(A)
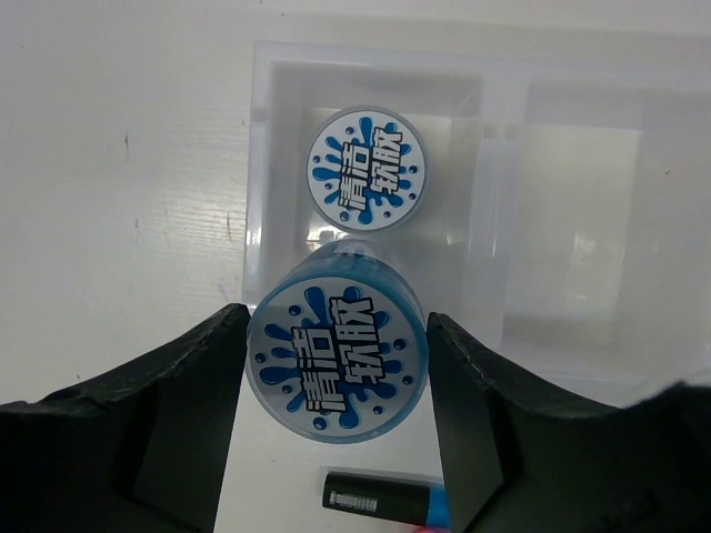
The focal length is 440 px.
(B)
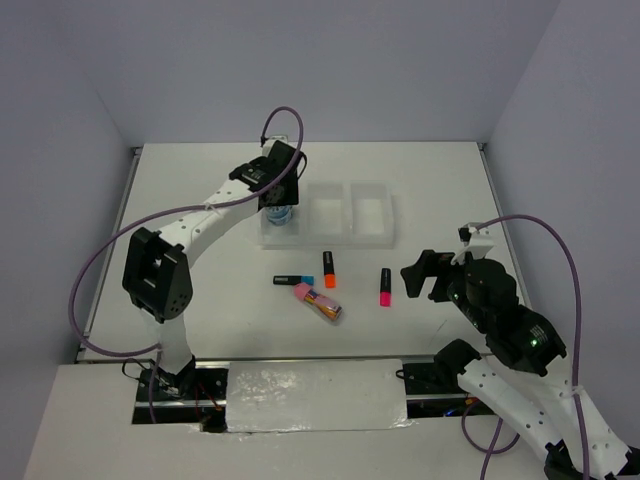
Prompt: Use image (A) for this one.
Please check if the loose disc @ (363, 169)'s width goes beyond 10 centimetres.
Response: no

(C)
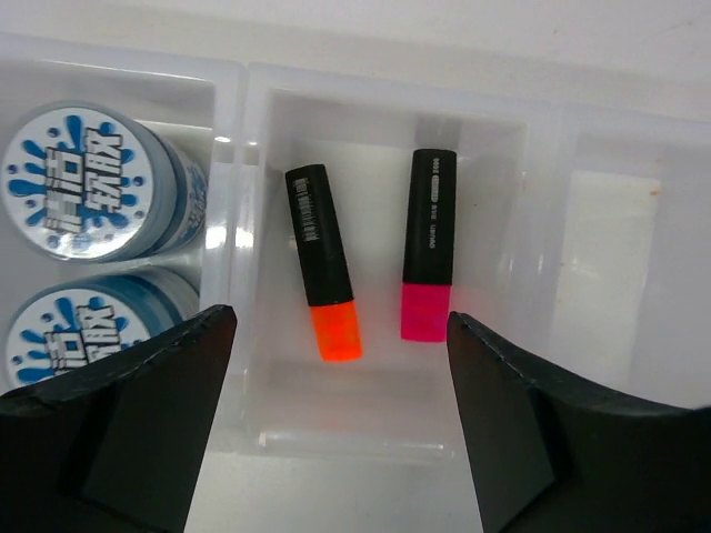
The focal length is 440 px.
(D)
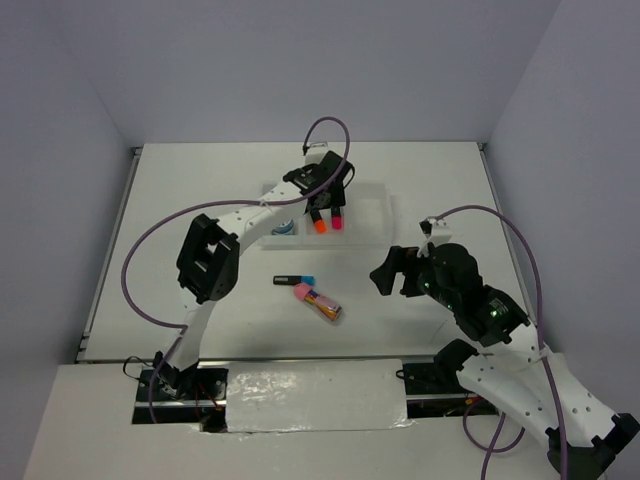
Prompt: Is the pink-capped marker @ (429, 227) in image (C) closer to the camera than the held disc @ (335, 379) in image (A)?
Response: no

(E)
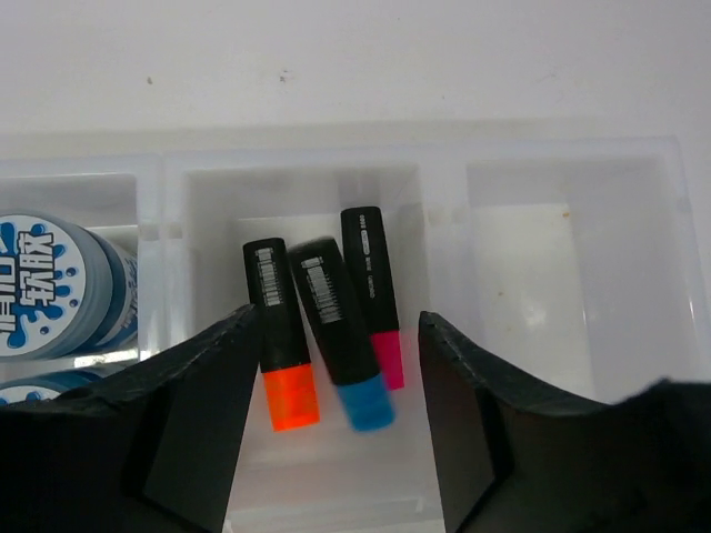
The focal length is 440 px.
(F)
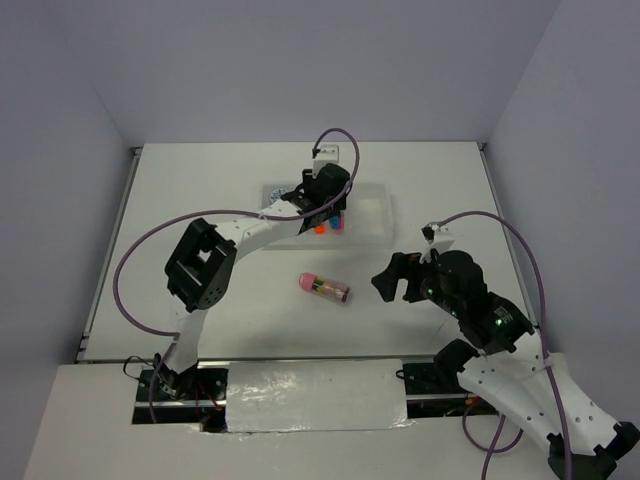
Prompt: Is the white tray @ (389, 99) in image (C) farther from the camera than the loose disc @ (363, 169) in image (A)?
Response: no

